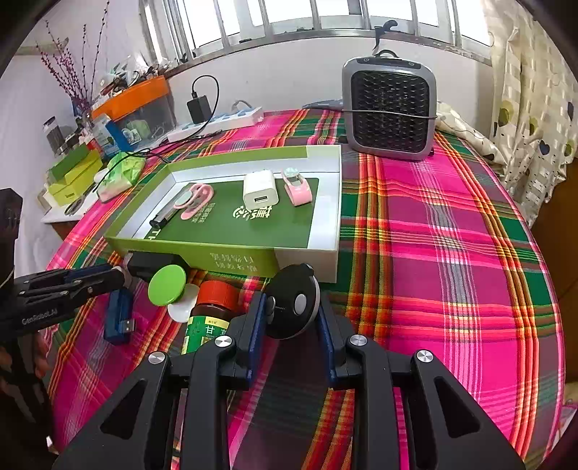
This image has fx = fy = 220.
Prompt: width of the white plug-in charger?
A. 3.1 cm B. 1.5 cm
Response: A

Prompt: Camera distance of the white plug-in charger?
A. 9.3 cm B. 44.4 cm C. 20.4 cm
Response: C

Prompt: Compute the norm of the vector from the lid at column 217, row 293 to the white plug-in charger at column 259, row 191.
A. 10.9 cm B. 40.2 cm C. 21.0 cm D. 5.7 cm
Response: A

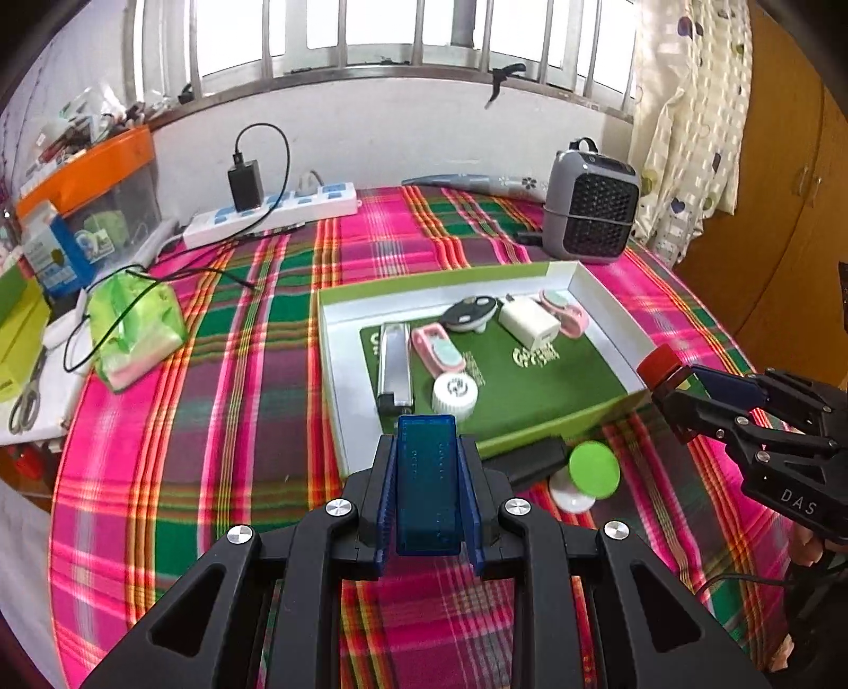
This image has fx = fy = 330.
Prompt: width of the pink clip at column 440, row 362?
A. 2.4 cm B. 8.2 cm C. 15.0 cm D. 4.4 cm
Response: A

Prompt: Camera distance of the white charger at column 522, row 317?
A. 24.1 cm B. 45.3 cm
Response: A

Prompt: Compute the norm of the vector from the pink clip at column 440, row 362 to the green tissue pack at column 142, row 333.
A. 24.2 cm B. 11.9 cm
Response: A

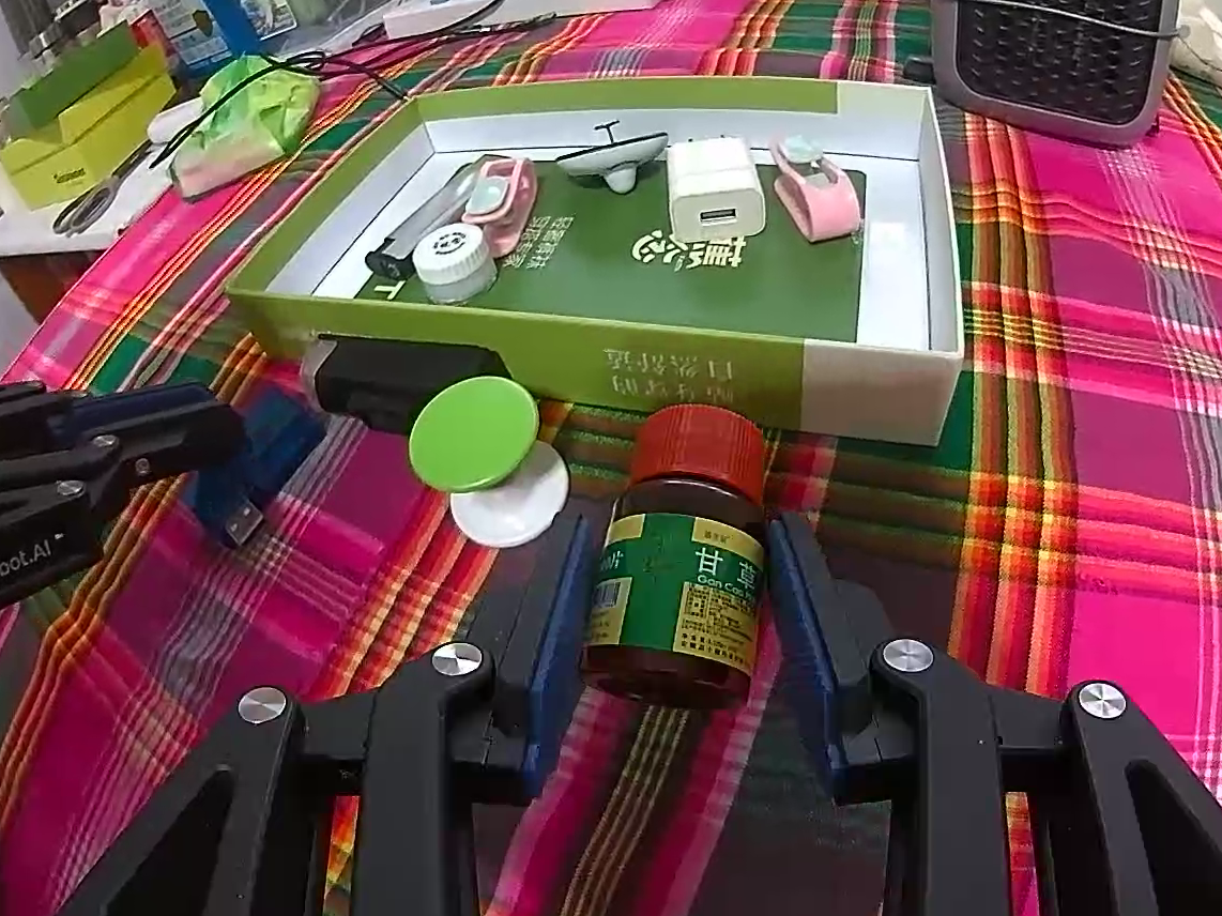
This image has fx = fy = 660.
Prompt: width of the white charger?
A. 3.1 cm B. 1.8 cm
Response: A

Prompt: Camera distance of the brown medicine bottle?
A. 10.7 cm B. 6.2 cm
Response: A

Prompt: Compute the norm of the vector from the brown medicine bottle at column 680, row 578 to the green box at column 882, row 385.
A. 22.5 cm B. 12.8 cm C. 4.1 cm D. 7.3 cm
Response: D

